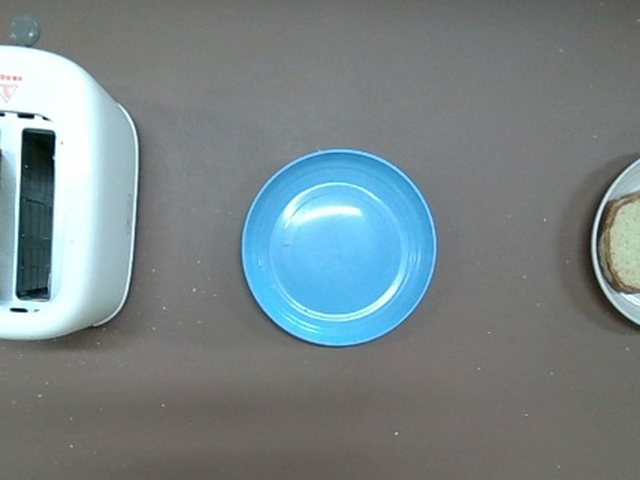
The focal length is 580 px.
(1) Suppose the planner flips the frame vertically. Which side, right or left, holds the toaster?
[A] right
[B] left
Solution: [B]
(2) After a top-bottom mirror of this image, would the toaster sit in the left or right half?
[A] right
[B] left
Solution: [B]
